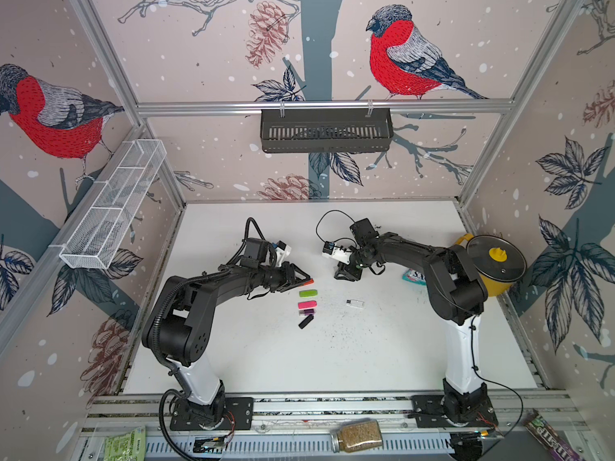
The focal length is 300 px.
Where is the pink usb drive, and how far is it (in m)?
(301, 305), 0.939 m
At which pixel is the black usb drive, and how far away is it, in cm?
(305, 322), 90.0 cm
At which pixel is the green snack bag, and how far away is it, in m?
(130, 447), 0.699 m
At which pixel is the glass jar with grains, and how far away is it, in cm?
(357, 436), 67.6 cm
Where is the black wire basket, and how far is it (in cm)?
(283, 130), 96.0 cm
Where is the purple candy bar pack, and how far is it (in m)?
(535, 422), 0.719 m
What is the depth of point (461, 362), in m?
0.617
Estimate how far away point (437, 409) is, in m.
0.745
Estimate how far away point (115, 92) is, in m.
0.882
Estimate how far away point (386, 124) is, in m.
0.947
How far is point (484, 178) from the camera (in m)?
1.141
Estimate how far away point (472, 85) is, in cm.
91.5
